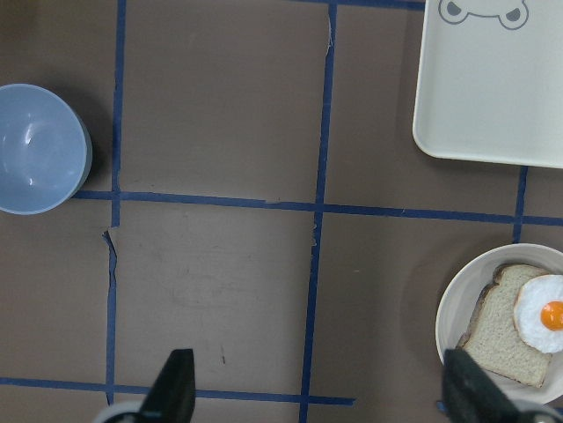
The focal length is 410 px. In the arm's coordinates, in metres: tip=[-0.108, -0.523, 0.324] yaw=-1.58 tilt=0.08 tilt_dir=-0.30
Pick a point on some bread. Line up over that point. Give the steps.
Bread: pixel (491, 339)
Where the gripper would land: (290, 249)
Error right in the image ≈ 0.235 m
Error up in the image ≈ -0.108 m
Image right, in the arm's axes = (cos(yaw), sin(yaw)) = (cos(-1.58), sin(-1.58)) = (-0.009, -1.000)
Image up, in the arm's axes = (-sin(yaw), cos(yaw)) = (1.000, -0.009)
Move = error right · image right + error up · image up = 0.235 · (-0.009, -1.000) + (-0.108) · (1.000, -0.009) = (-0.110, -0.234) m
Target = tip + move = (-0.108, -0.523) + (-0.110, -0.234) = (-0.218, -0.757) m
Distance to move = √((-0.110)² + (-0.234)²) = 0.259 m
Lined up before the move (within 0.02 m)? 0.259 ≥ 0.02, so no
